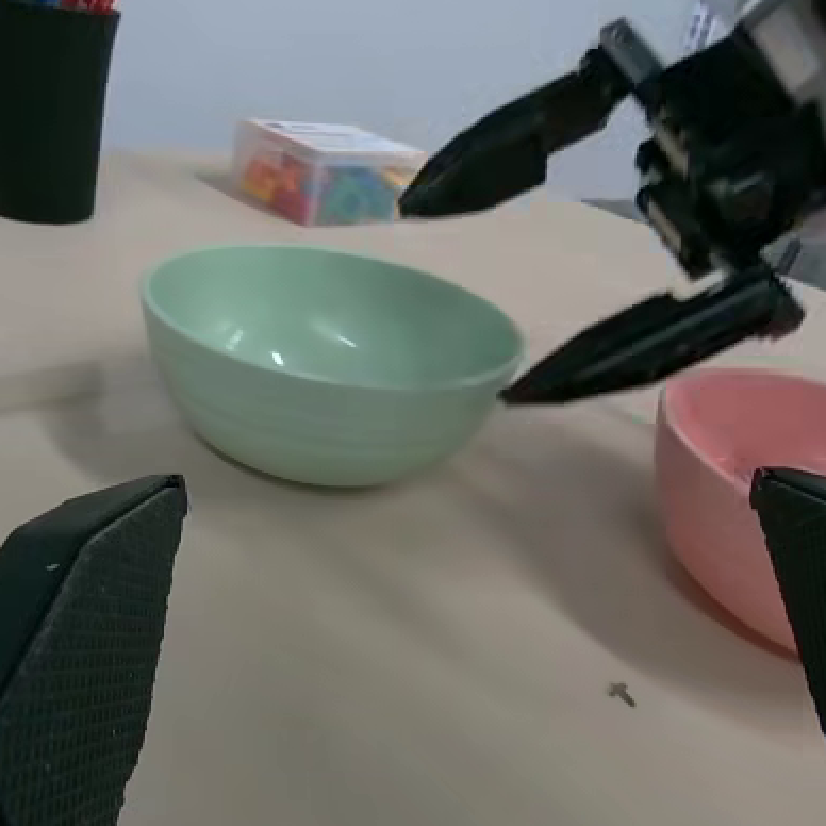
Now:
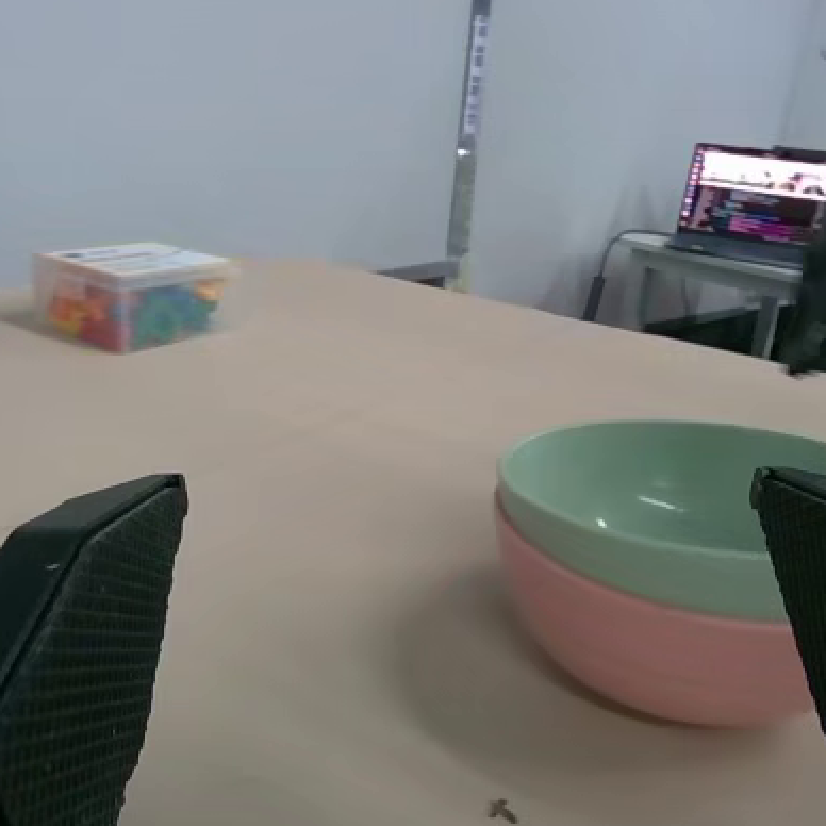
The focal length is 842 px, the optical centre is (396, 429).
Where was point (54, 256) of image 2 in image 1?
[258, 123]
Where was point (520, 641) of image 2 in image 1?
[662, 553]
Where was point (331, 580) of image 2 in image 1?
[481, 461]
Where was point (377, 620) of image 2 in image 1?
[522, 505]
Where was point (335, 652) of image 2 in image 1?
[477, 524]
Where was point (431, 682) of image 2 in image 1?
[566, 570]
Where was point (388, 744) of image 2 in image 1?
[516, 614]
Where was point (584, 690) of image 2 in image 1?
[720, 611]
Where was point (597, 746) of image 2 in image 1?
[725, 662]
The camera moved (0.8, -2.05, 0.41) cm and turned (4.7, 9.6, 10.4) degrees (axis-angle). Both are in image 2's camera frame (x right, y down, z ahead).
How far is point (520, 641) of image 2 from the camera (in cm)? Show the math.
Match in image 1: (662, 553)
Lens distortion: small
Without the rotation = (662, 553) rotated by (-4.7, -9.6, -10.4) degrees = (540, 581)
Parallax in y = 581 − 641 = -60 px
Pixels from centre = 581 − 429 = 152 px
Depth = (focal length × move down − pixels from centre × move ahead) / parallax = (842 × (-2.05) − 152 × 0.41) / (-60) = (-1726.1 − 62.32) / (-60) = -1788.42 / (-60) = 29.8 cm
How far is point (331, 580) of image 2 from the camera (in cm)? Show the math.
Match in image 1: (481, 461)
Lens distortion: small
Without the rotation = (481, 461) rotated by (-4.7, -9.6, -10.4) degrees = (351, 527)
Parallax in y = 527 − 580 = -53 px
Pixels from centre = 527 − 429 = 98 px
Depth = (focal length × move down − pixels from centre × move ahead) / parallax = (842 × (-2.05) − 98 × 0.41) / (-53) = (-1726.1 − 40.18) / (-53) = -1766.28 / (-53) = 33.3 cm
